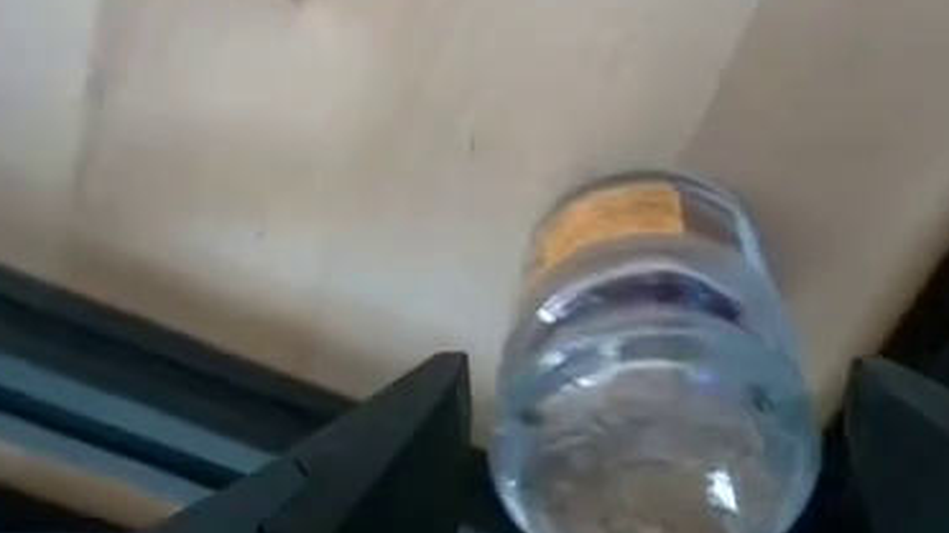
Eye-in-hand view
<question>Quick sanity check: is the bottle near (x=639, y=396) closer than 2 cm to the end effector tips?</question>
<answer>Yep.</answer>
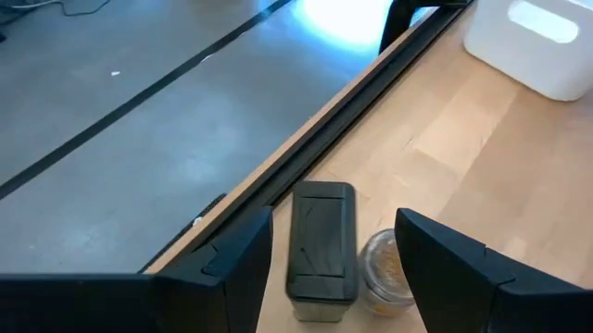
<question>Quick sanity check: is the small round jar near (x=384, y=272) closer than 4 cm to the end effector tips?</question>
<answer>Nope.</answer>
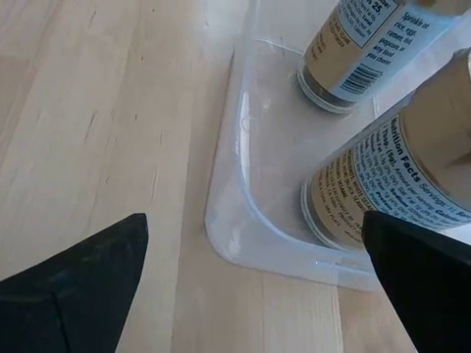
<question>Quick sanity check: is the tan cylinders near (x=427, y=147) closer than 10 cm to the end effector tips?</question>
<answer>Yep.</answer>
